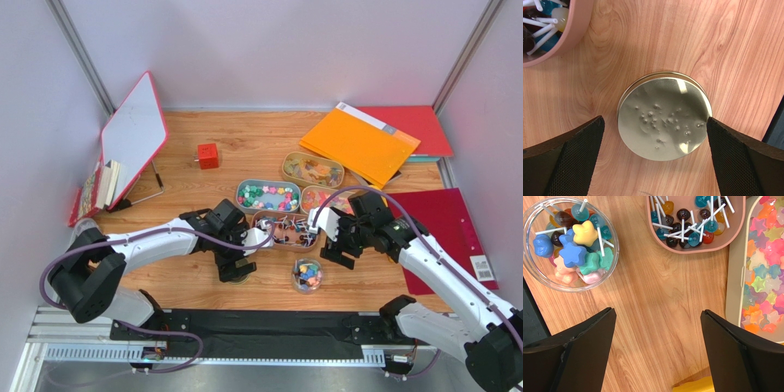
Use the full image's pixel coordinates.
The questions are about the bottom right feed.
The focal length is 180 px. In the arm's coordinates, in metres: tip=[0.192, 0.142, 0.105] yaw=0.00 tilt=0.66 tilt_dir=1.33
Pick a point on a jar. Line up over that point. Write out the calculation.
Jar: at (523, 255)
Where the gripper would land: (645, 288)
Error right in the picture ≈ -0.109 m
Error up in the picture ≈ 0.047 m
Picture right, in the arm's axes = (cos(yaw), sin(yaw)) = (cos(0.00), sin(0.00)) = (1.000, 0.000)
Picture up, in the arm's axes = (-sin(yaw), cos(yaw)) = (0.000, 1.000)
Move = error right · picture right + error up · picture up = -0.109 · (1.000, 0.000) + 0.047 · (0.000, 1.000) = (-0.109, 0.047) m
Goal = tip + move = (0.192, 0.142) + (-0.109, 0.047) = (0.083, 0.189) m
Length of the move = √((-0.109)² + 0.047²) = 0.119 m
Lined up before the move (within 0.02 m)? 0.119 ≥ 0.02, so no
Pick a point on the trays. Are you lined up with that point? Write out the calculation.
Trays: at (734, 297)
Where the gripper would land: (645, 288)
Error right in the picture ≈ 0.109 m
Error up in the picture ≈ -0.010 m
Picture right, in the arm's axes = (cos(yaw), sin(yaw)) = (cos(0.00), sin(0.00)) = (1.000, 0.000)
Picture up, in the arm's axes = (-sin(yaw), cos(yaw)) = (0.000, 1.000)
Move = error right · picture right + error up · picture up = 0.109 · (1.000, 0.000) + (-0.010) · (0.000, 1.000) = (0.109, -0.010) m
Goal = tip + move = (0.192, 0.142) + (0.109, -0.010) = (0.301, 0.132) m
Length of the move = √(0.109² + (-0.010)²) = 0.109 m
Lined up (within 0.02 m)? 0.109 ≥ 0.02, so no
